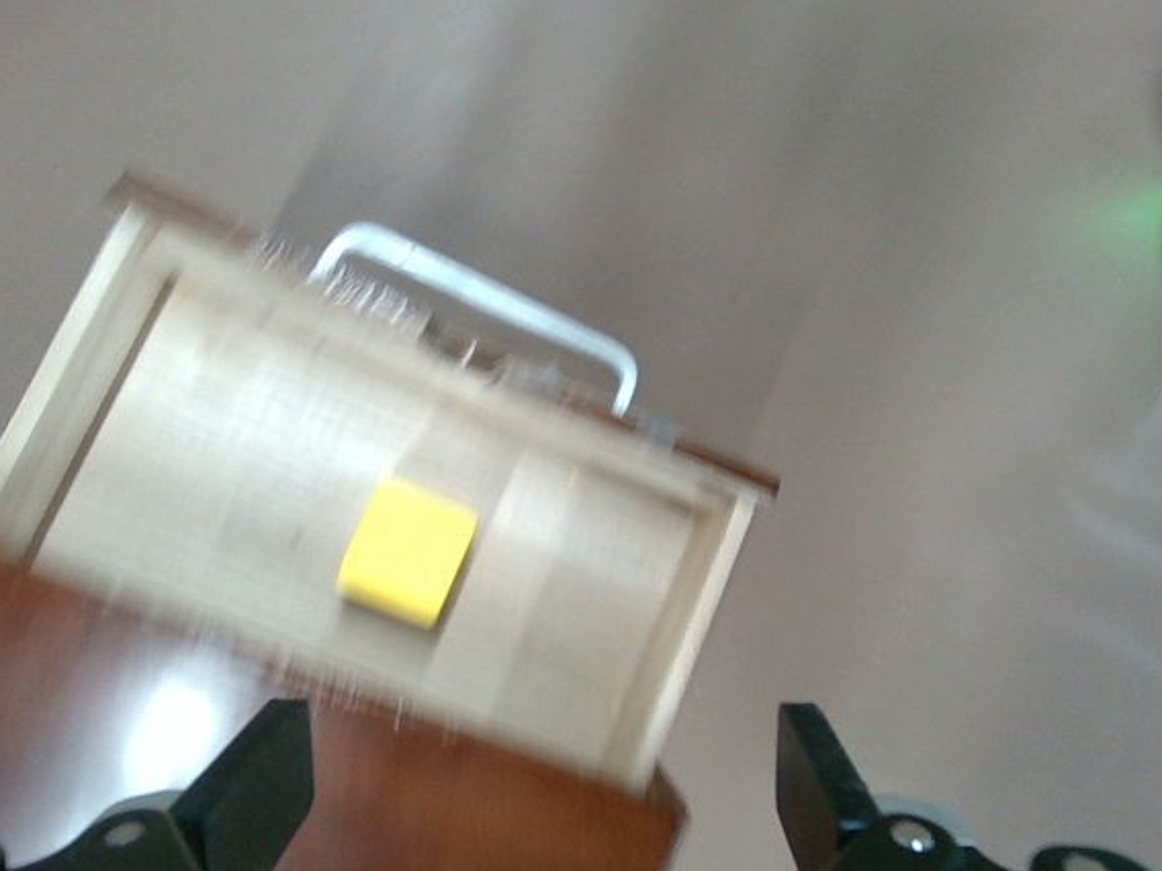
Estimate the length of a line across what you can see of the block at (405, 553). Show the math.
True span ≈ 5.4 cm
Endpoints: (356, 531), (457, 576)
Apparent span = √((457 − 356)² + (576 − 531)²) = 111 px
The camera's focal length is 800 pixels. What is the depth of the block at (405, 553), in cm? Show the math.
Depth = focal length × true span / apparent span = 800 × 5.4 / 111 = 38.9 cm
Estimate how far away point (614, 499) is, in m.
0.429
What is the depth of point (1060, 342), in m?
0.618
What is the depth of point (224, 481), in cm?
39.2
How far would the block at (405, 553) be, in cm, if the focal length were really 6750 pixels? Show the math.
Depth = focal length × true span / apparent span = 6750 × 5.4 / 111 = 328.4 cm
